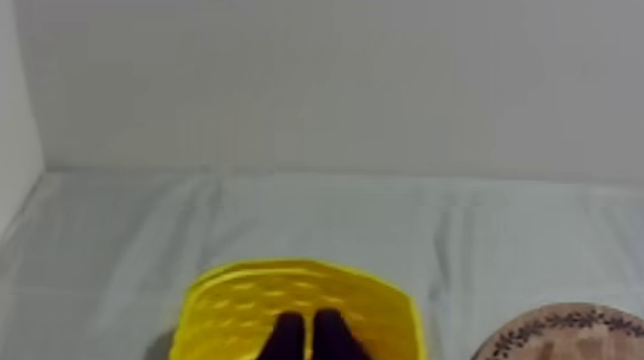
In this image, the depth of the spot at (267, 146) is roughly 27.7 inches.
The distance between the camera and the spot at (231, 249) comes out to 23.9 inches.
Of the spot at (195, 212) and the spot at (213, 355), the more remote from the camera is the spot at (195, 212).
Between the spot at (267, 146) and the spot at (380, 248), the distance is 8.1 inches.
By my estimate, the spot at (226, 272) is 17.4 inches from the camera.
